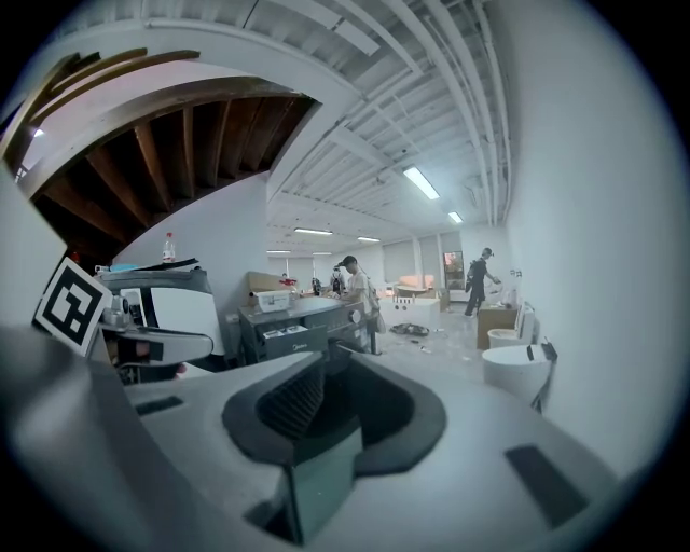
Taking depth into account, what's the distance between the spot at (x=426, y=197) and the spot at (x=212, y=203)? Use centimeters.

around 354.3 centimeters

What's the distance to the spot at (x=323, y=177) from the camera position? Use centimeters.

around 234.0 centimeters

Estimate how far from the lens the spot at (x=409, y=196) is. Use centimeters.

around 305.7 centimeters

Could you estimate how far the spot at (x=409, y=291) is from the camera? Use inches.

around 164.4 inches

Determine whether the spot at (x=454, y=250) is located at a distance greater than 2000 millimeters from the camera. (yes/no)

yes

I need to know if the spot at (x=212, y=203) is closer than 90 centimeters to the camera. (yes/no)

no

